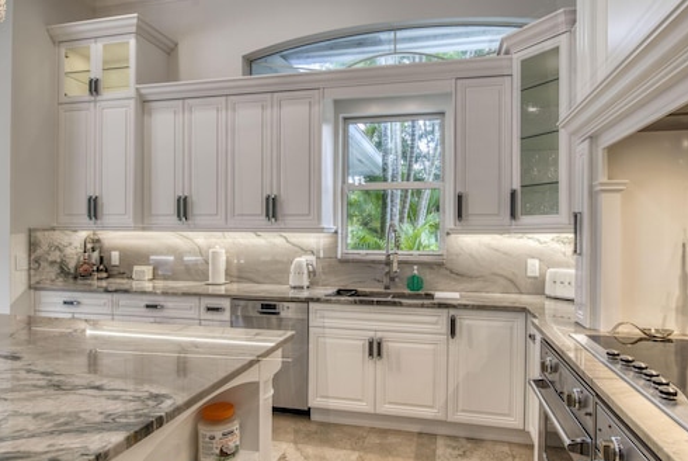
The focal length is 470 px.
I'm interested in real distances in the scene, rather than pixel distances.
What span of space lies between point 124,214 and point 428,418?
9.56ft

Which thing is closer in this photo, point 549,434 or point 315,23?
point 549,434

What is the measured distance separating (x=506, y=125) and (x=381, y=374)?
190 centimetres

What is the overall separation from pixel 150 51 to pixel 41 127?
1128 millimetres

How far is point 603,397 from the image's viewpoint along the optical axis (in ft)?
4.21

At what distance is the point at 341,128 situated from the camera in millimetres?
3916

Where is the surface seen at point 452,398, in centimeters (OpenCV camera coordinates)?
(71, 111, 302)

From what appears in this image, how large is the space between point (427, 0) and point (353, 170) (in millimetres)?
1434

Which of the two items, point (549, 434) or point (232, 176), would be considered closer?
point (549, 434)

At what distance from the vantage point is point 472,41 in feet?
12.5

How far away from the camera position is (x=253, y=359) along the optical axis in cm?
147

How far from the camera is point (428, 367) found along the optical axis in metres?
3.06

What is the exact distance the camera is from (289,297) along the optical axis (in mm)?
3268

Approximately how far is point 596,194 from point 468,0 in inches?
89.0

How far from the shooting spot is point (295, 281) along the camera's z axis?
3638 millimetres

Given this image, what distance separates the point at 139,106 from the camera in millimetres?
3951

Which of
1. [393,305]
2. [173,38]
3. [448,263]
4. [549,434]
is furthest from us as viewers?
[173,38]

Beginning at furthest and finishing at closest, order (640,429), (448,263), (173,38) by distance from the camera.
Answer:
1. (173,38)
2. (448,263)
3. (640,429)

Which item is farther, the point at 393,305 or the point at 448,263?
the point at 448,263

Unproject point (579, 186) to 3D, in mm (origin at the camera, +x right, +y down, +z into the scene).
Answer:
(1126, -208, 2272)

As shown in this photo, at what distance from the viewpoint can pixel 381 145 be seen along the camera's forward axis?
3.86 metres

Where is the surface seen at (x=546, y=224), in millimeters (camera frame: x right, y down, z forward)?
(1291, -36, 3002)

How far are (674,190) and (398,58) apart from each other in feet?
8.23
